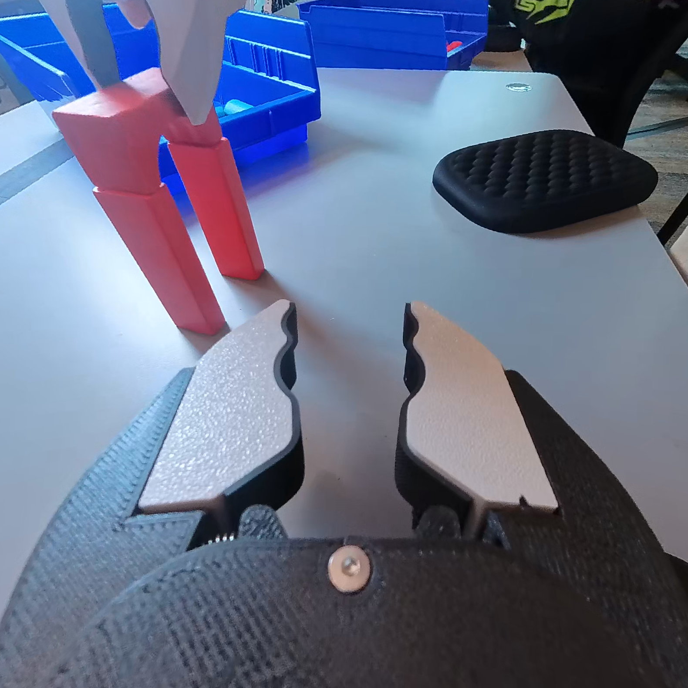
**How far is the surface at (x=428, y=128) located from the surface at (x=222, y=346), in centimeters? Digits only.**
41.9

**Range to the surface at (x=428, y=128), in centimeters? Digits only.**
40.3

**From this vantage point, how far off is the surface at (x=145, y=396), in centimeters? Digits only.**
19.3

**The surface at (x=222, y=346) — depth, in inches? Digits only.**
4.0

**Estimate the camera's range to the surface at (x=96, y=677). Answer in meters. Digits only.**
0.043

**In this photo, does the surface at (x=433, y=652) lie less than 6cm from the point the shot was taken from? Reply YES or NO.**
YES

